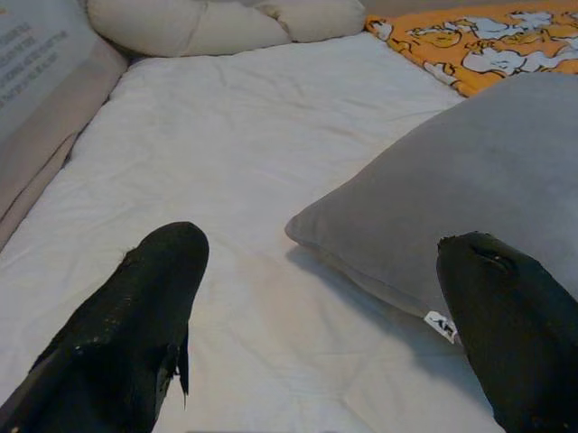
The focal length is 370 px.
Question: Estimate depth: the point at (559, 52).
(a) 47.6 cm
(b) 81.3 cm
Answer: b

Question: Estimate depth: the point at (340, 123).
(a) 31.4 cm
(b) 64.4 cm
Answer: b

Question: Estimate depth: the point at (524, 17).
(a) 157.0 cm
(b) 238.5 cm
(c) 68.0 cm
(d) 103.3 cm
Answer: d

